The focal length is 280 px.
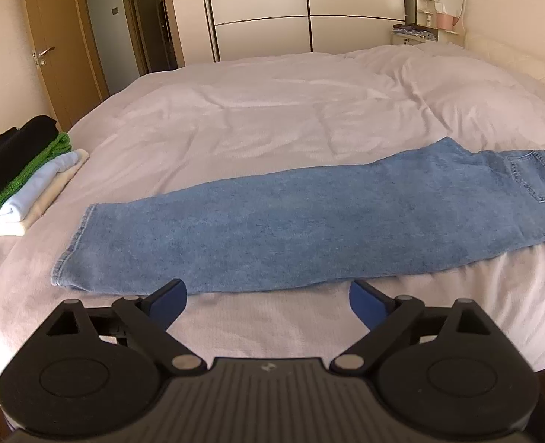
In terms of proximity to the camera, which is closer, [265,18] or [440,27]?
[440,27]

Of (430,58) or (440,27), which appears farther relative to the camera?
(440,27)

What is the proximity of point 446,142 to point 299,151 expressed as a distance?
29.2 cm

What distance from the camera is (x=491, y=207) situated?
0.309 m

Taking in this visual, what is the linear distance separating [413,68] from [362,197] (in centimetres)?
75.3

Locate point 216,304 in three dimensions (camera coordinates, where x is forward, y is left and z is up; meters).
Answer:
(0.268, 0.056, -0.084)

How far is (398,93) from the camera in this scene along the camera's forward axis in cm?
71.5

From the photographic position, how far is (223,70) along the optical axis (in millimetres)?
1093

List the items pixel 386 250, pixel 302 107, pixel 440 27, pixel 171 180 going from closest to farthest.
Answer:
pixel 386 250, pixel 171 180, pixel 302 107, pixel 440 27

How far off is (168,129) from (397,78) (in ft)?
2.433

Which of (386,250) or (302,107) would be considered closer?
(386,250)

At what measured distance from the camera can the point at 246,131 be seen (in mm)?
607

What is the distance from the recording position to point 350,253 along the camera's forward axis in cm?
28.5

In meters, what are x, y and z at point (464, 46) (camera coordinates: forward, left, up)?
(1.172, -1.222, 1.097)

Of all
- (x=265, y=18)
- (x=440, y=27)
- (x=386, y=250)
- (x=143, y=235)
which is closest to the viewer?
(x=386, y=250)

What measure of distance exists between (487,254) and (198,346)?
1.112 feet

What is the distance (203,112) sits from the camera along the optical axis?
2.293 ft

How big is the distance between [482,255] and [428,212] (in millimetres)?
92

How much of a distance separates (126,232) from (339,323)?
302 millimetres

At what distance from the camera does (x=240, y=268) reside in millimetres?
290

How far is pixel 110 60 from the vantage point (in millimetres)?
2645

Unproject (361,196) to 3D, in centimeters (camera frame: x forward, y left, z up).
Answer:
(34.8, -11.5, 3.2)

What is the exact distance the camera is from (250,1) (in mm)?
1754
